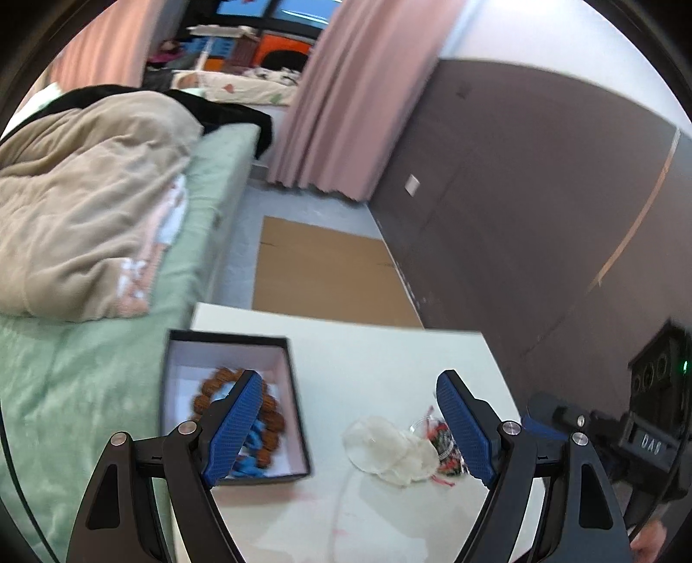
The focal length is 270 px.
Which is the more faraway one, point (181, 228) or point (284, 444)?
(A) point (181, 228)
(B) point (284, 444)
Answer: (A) point (181, 228)
From where this photo was taken, how far away is point (231, 108)?
(A) 43.6 centimeters
(B) 82.7 centimeters
(C) 12.1 centimeters
(D) 23.0 centimeters
Answer: (B) 82.7 centimeters
Of point (453, 226) and point (482, 373), which sits deeper in the scene?
(A) point (453, 226)
(B) point (482, 373)
Answer: (A) point (453, 226)
how far away is point (399, 270) from the camera in this shot
(A) 37.4 centimeters
(B) 19.9 centimeters
(C) 132.4 centimeters
(D) 70.3 centimeters
Answer: (C) 132.4 centimeters
How much is the distance from point (475, 431) to point (482, 373)?
(A) 52.9 centimeters
(B) 34.0 centimeters
(C) 127.8 centimeters
(D) 82.2 centimeters
Answer: (B) 34.0 centimeters
depth from camera for point (475, 431)
(A) 14.8 centimeters
(B) 3.6 centimeters
(C) 30.0 centimeters
(D) 7.3 centimeters
Answer: (D) 7.3 centimeters
